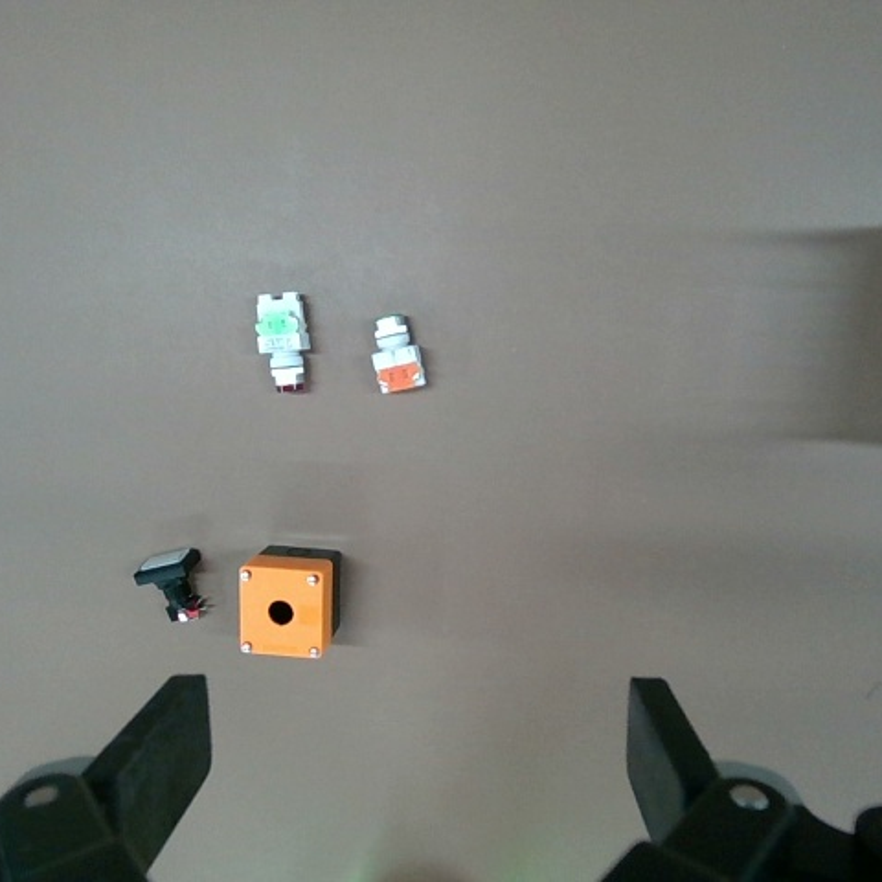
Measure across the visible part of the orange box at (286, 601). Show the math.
Physical size ≈ 8.3 cm
Opposite edges: (242, 600), (339, 603)
Apparent size = √((339 - 242)² + (603 - 600)²) = 97 px
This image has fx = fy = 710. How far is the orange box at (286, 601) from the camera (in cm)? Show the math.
Distance from the camera = focal length × physical size / apparent size = 710 × 8.3 / 97 = 60.8 cm
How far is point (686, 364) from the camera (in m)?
0.600
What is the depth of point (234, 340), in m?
0.627
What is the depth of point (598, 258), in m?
0.592
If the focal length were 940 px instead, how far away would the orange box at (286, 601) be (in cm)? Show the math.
Distance from the camera = focal length × physical size / apparent size = 940 × 8.3 / 97 = 80.4 cm
